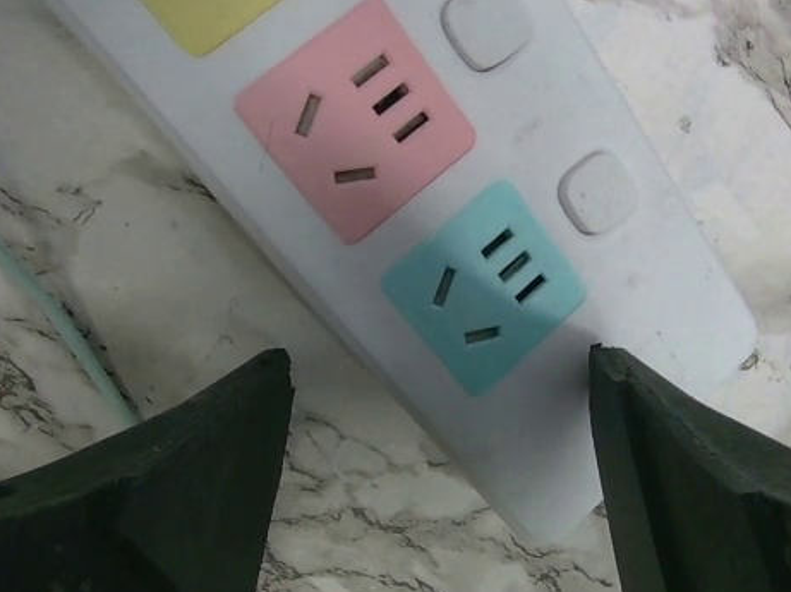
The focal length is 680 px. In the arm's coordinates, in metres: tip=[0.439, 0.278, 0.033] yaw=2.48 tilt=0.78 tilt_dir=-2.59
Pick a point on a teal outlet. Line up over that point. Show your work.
Teal outlet: pixel (484, 290)
Where the gripper would land: (442, 365)
Offset right in the picture ≈ 0.006 m
Offset up in the picture ≈ 0.019 m
Picture right, in the arm's axes = (cos(yaw), sin(yaw)) = (cos(2.48), sin(2.48)) = (-0.789, 0.614)
Picture up, in the arm's axes = (-sin(yaw), cos(yaw)) = (-0.614, -0.789)
Move = offset right * picture right + offset up * picture up = 0.006 * (-0.789, 0.614) + 0.019 * (-0.614, -0.789) = (-0.016, -0.011) m
Goal = tip + move = (0.439, 0.278) + (-0.016, -0.011) = (0.423, 0.267) m
Length of the move = sqrt((-0.016)^2 + (-0.011)^2) = 0.019 m
Lined up before moving (within 0.02 m)? 0.019 < 0.02, so yes
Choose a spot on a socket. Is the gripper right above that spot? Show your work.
Socket: pixel (354, 117)
Where the gripper would land: (442, 365)
Offset right in the picture ≈ -0.019 m
Offset up in the picture ≈ 0.052 m
Picture right, in the arm's axes = (cos(yaw), sin(yaw)) = (cos(2.48), sin(2.48)) = (-0.789, 0.614)
Picture up, in the arm's axes = (-sin(yaw), cos(yaw)) = (-0.614, -0.789)
Move = offset right * picture right + offset up * picture up = -0.019 * (-0.789, 0.614) + 0.052 * (-0.614, -0.789) = (-0.017, -0.053) m
Goal = tip + move = (0.439, 0.278) + (-0.017, -0.053) = (0.422, 0.225) m
Length of the move = sqrt((-0.017)^2 + (-0.053)^2) = 0.056 m
Lined up (within 0.02 m)? 0.056 >= 0.02, so no
